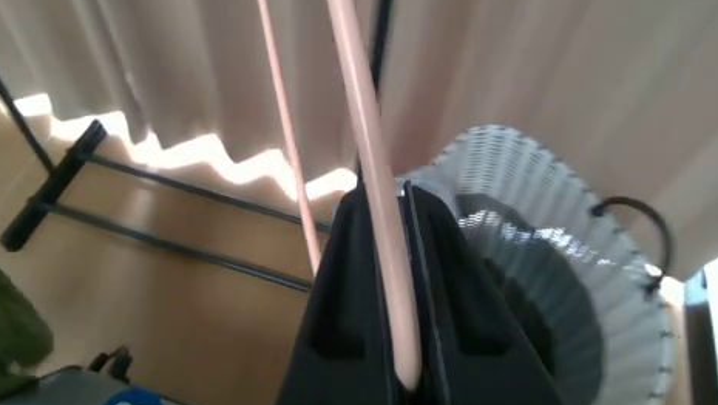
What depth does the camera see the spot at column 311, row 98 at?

~106.0 cm

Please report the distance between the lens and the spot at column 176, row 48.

~99.2 cm

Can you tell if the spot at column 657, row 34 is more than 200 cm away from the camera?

no

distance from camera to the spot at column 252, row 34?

~92.8 cm

